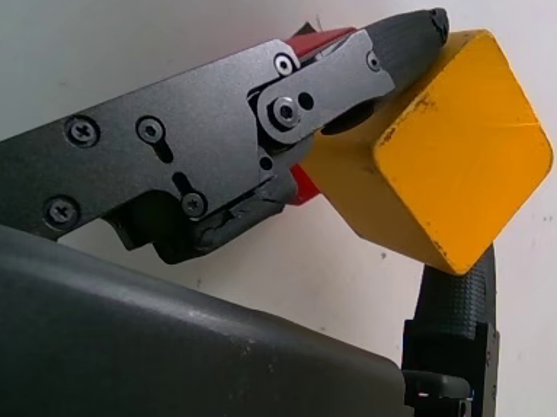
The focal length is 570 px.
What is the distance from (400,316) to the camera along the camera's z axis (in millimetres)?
295

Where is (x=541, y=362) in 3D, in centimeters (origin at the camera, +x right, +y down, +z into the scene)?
(17.4, 10.2, 35.7)

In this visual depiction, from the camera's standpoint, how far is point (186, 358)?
6.5cm

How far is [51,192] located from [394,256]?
0.231 metres

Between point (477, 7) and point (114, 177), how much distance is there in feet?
0.874

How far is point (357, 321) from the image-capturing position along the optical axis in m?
0.282

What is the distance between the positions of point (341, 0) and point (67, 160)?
0.665ft

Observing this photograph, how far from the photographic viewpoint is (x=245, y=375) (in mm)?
70

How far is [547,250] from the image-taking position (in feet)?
1.132

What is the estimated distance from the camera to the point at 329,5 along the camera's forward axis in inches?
9.89

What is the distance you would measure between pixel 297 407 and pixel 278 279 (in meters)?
0.182

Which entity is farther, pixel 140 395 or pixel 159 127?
pixel 159 127

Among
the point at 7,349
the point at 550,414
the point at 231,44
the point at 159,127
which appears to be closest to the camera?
the point at 7,349

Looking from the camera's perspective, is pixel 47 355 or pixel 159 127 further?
pixel 159 127

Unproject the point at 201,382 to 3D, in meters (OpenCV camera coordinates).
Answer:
(-0.009, 0.020, 0.066)

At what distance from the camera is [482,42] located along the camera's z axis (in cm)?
12.6

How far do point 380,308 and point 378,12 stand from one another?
0.145 meters

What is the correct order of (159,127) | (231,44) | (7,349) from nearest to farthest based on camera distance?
1. (7,349)
2. (159,127)
3. (231,44)

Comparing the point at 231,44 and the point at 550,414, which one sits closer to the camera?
the point at 231,44

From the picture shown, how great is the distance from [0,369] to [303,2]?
21.9 cm

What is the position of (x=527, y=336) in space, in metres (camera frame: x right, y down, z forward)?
(0.159, 0.082, 0.347)

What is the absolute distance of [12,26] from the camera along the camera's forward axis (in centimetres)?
19.6

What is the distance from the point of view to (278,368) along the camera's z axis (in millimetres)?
73
